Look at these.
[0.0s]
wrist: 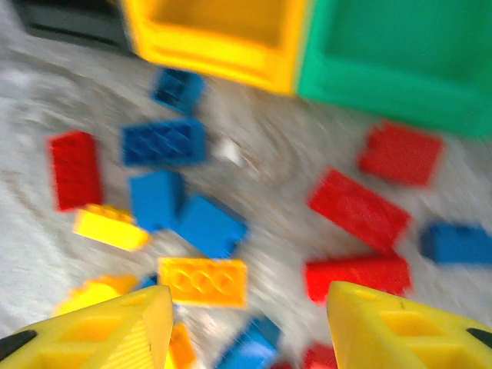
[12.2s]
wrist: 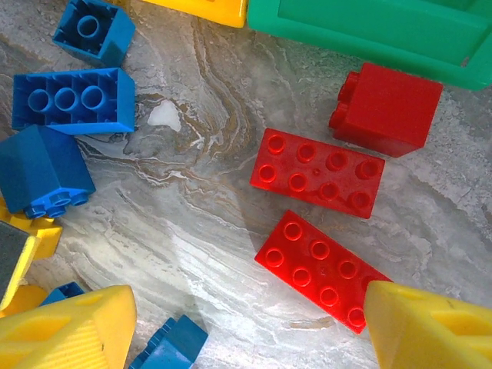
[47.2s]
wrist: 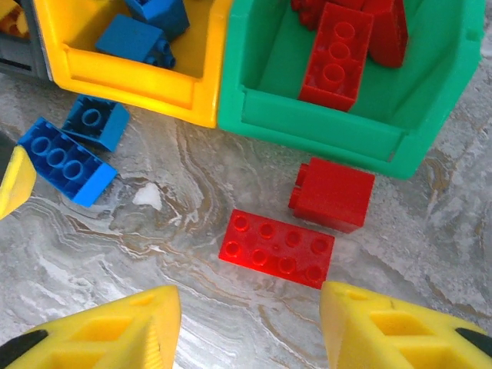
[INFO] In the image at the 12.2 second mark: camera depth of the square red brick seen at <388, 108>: 14.1 cm
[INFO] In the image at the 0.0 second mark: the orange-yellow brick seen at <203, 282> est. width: 3.4 cm
